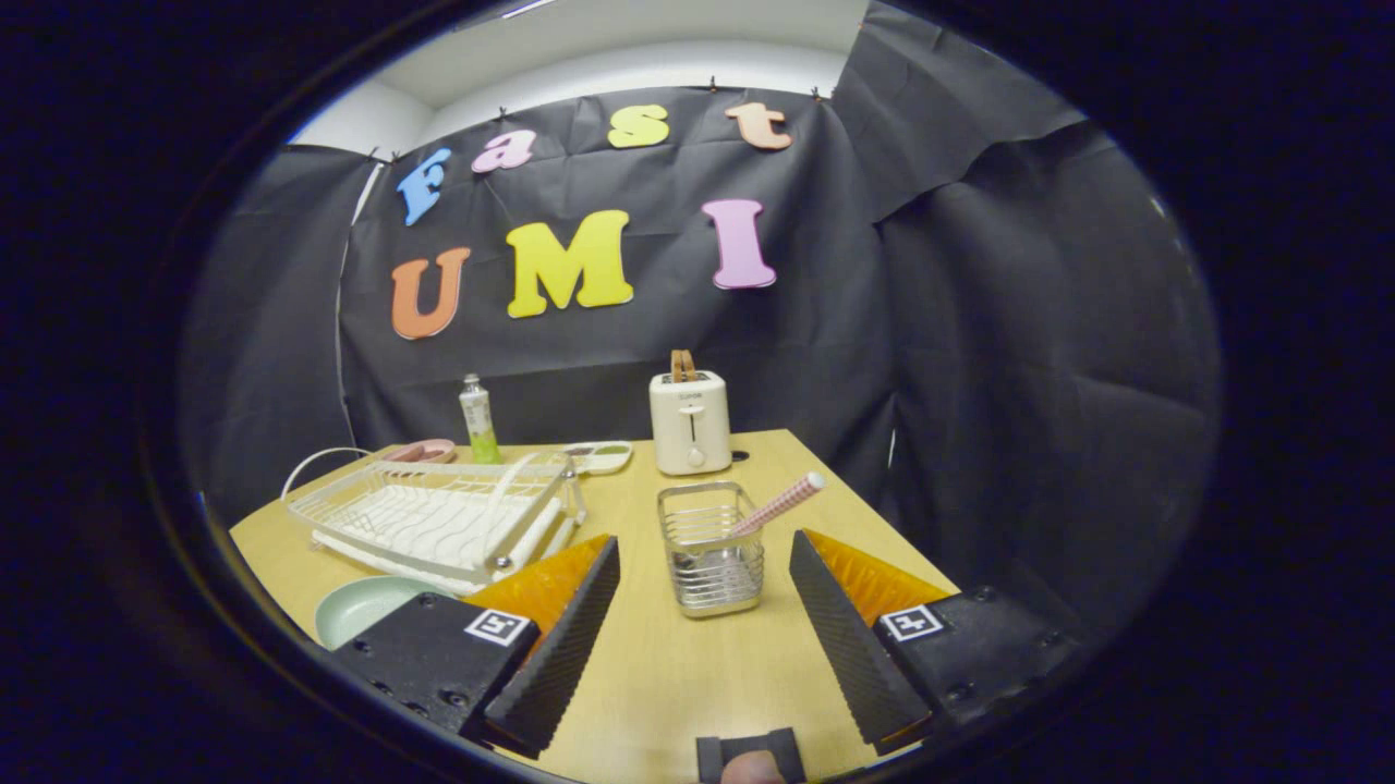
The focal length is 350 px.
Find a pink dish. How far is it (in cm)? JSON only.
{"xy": [423, 450], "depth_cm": 64.6}
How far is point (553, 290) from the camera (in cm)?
74.4
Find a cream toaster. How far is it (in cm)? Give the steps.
Pixel: (690, 423)
Endpoints: (653, 426), (729, 418)
Apparent span = √((729 - 653)² + (426 - 418)²) = 76 px
Actual span ≈ 11.3 cm
Depth = focal length · actual span / apparent span = 350 · 11.3 / 76 = 52.0 cm
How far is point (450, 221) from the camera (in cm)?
67.4
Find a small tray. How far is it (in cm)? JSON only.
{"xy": [598, 453], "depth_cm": 63.6}
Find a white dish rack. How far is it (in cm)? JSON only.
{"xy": [436, 521], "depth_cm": 32.5}
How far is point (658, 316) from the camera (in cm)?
77.4
